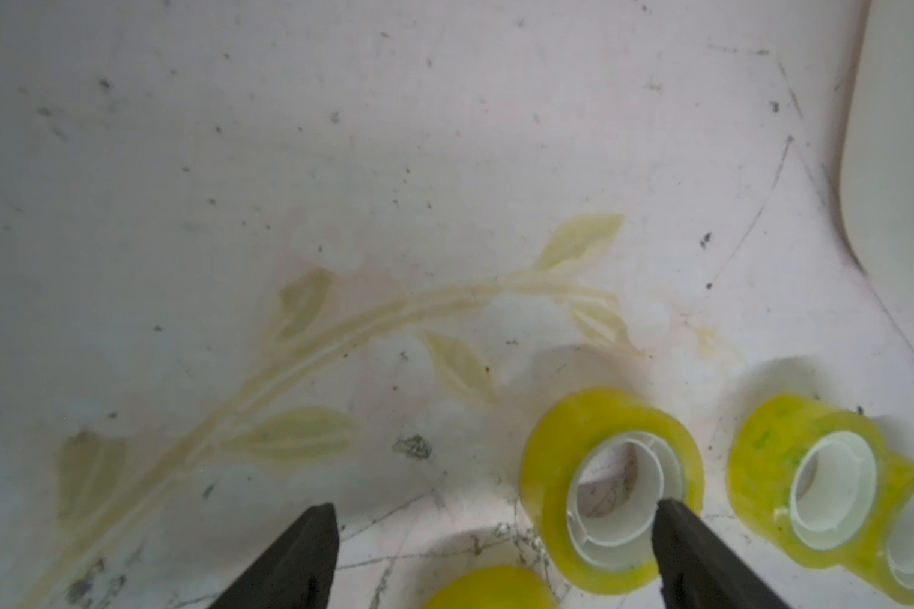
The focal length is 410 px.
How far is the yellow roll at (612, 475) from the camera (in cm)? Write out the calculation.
Real size: about 4.6 cm
Edge pixels: (555, 562), (656, 410)
Apparent size = sqrt((656 - 555)^2 + (562 - 410)^2) = 182 px
Distance = focal length * real size / apparent size = 410 * 4.6 / 182 = 10.4 cm
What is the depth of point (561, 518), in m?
0.10
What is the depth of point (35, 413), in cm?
8.6
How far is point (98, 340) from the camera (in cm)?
8.8
